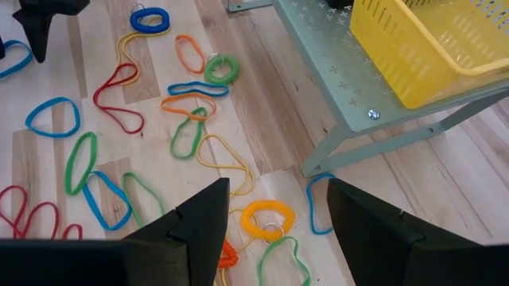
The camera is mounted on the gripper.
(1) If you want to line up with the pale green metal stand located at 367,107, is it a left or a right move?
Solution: Right.
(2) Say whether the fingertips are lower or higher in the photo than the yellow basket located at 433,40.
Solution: Lower.
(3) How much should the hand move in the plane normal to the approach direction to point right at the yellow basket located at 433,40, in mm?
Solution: Right by 88 mm / up by 60 mm.
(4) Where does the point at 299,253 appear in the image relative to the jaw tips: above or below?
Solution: Below.
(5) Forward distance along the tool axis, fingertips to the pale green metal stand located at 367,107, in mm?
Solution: About 93 mm.
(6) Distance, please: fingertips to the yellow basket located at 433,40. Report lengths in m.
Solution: About 0.121 m.
